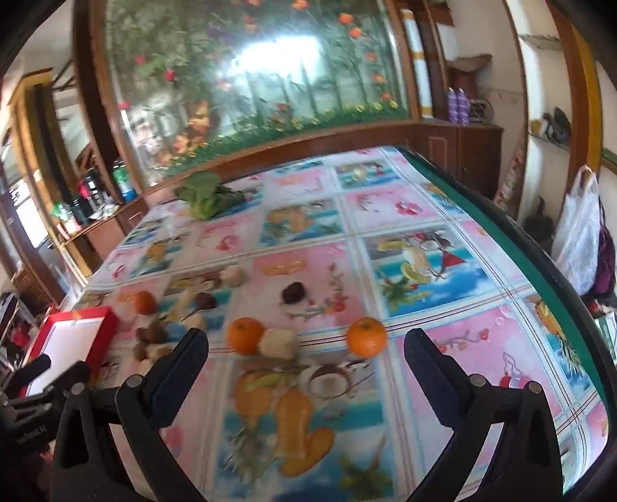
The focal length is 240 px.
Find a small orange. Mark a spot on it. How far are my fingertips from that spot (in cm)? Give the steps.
Where the fingertips would meet: pixel (307, 326), depth ≈ 12.9 cm
Small orange: pixel (367, 337), depth ≈ 16.2 cm
Forward = object depth - fingertip depth = 16.2 - 12.9 = 3.3 cm
Right of the fingertips ≈ 4.3 cm
Down from the fingertips ≈ 1.9 cm
Straight-line distance = √(forward² + right² + down²) = √(3.3² + 4.3² + 1.9²) = 5.7 cm
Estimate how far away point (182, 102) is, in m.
1.007
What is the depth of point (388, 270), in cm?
24.3
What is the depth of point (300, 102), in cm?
110.8
